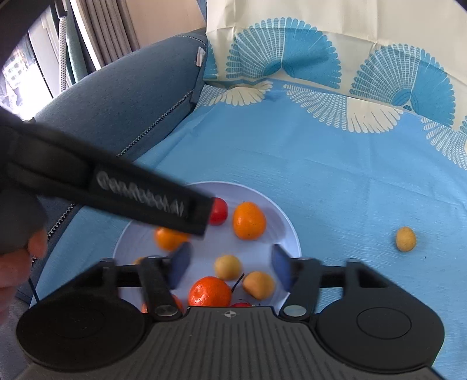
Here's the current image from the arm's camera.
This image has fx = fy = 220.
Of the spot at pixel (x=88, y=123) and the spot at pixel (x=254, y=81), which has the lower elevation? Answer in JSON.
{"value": "spot at pixel (x=254, y=81)"}
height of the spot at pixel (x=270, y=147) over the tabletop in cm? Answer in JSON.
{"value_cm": 0.0}
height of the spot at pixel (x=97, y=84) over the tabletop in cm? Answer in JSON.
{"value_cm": 14.3}
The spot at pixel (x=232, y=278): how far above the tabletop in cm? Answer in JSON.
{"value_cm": 1.6}
